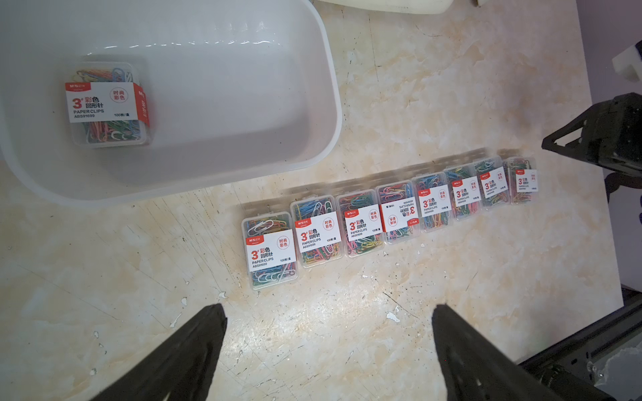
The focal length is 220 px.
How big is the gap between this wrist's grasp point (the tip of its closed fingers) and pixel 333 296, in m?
0.19

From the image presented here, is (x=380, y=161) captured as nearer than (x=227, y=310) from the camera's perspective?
No

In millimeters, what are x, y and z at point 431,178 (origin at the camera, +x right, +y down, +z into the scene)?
(142, -18, 294)

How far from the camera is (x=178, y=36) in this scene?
228 millimetres

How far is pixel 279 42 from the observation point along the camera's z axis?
0.846ft

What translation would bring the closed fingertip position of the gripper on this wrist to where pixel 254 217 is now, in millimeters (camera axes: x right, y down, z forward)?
(-70, -27, 135)

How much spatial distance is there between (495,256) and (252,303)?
0.36m

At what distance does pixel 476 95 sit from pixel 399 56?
0.14 meters

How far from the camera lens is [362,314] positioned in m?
0.28

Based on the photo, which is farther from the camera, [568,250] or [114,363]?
[568,250]

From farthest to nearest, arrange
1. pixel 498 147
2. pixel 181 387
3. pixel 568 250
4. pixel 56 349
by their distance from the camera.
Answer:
pixel 568 250 > pixel 498 147 > pixel 56 349 > pixel 181 387

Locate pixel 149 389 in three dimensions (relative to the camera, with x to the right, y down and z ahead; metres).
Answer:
(-0.047, 0.050, 0.061)

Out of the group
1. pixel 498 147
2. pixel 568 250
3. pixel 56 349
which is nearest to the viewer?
pixel 56 349

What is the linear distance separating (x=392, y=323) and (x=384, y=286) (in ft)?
0.15

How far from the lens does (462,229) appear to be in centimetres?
33.0

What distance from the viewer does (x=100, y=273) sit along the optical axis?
0.21 m

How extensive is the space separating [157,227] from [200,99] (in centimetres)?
13.0

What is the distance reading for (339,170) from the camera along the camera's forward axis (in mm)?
281

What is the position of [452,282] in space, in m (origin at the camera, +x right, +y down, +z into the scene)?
(0.185, 0.119, 0.321)

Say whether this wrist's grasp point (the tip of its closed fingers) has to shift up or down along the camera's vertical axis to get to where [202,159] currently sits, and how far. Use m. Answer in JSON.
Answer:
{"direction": "up", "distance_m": 0.084}

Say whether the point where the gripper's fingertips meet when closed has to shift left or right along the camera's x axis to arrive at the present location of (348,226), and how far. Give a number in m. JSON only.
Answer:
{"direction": "right", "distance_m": 0.029}

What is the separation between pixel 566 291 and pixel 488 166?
274 millimetres

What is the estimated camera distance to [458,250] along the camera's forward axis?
12.85 inches

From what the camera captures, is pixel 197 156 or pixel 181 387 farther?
pixel 197 156

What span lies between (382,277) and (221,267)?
0.638ft

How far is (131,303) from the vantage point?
0.22 metres

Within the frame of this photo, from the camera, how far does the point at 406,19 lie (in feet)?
1.05
